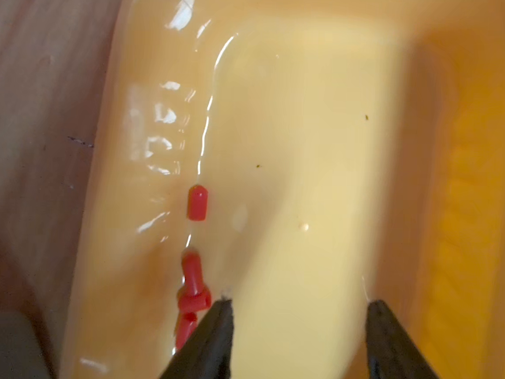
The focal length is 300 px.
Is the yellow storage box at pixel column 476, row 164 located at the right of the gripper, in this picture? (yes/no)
yes
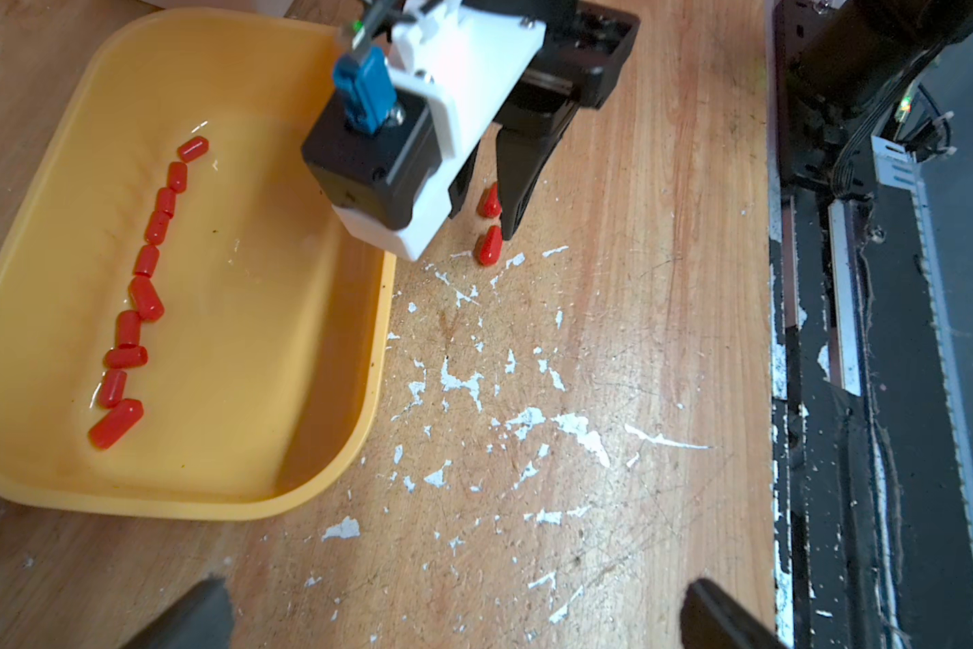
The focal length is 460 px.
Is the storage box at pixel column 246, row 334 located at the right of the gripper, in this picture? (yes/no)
no
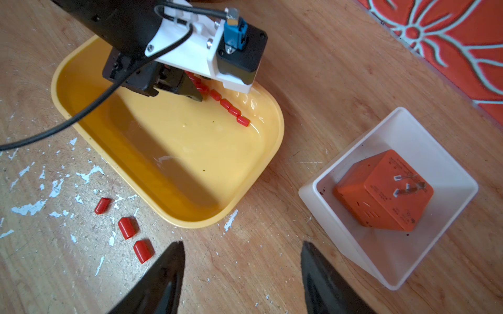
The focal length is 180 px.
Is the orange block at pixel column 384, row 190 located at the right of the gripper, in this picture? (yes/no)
yes
